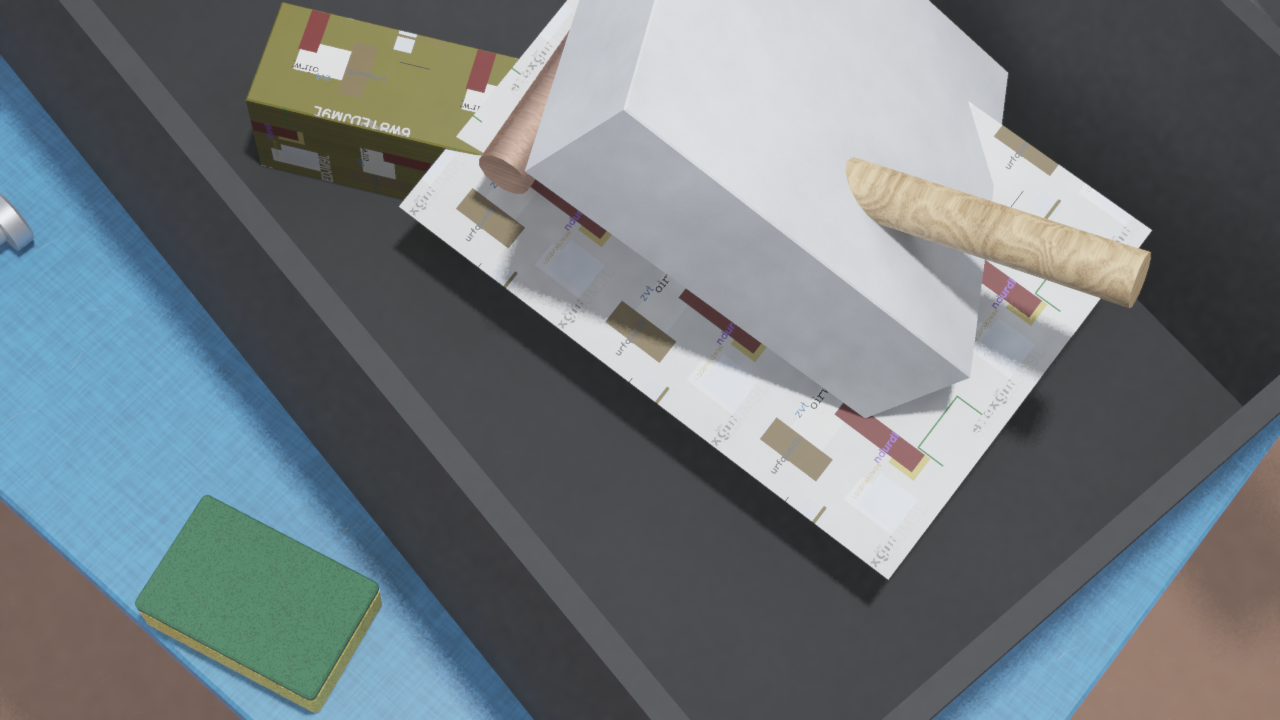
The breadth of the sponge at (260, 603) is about 0.065 meters.
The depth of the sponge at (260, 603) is 0.821 meters.
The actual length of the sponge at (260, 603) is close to 0.099 meters.
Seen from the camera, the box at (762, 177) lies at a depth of 0.745 meters.
